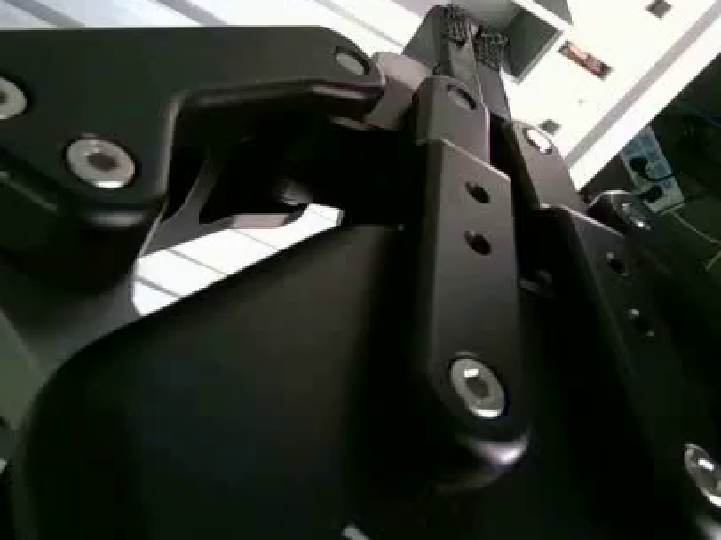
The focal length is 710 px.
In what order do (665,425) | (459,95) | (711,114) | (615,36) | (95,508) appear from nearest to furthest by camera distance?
1. (95,508)
2. (665,425)
3. (459,95)
4. (615,36)
5. (711,114)

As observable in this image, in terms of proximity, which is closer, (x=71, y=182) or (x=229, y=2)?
(x=71, y=182)

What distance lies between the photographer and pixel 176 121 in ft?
0.29

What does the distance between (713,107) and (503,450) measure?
1.36 metres

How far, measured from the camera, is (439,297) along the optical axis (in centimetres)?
8.1

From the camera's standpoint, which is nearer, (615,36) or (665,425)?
(665,425)

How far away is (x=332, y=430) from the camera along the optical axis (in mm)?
71

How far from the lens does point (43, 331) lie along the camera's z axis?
0.07 m

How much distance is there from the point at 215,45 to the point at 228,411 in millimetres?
58

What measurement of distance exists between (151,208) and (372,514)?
3.8 centimetres

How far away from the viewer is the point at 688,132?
1266 millimetres

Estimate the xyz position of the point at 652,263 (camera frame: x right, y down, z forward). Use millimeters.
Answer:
(48, -1, 114)

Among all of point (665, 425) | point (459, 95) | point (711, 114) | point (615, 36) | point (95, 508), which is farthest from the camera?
point (711, 114)

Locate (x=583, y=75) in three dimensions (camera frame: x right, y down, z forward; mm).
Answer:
(112, -98, 344)

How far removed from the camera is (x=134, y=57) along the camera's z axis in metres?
0.09

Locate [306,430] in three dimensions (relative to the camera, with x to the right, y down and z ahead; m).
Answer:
(-0.005, 0.015, 0.069)

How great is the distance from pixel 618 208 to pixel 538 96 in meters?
0.25

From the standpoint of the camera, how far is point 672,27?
0.32 m

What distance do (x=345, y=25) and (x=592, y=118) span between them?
0.452 feet

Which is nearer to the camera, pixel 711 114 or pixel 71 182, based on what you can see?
pixel 71 182

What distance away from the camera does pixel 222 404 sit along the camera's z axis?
0.220 feet

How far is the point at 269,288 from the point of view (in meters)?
0.08

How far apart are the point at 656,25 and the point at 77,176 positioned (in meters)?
0.32
